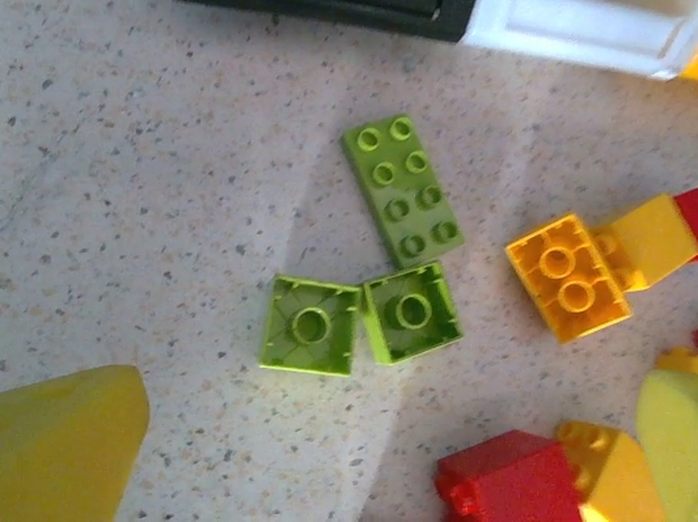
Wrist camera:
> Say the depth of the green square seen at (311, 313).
~7 inches.
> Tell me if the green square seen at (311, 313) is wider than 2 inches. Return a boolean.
False
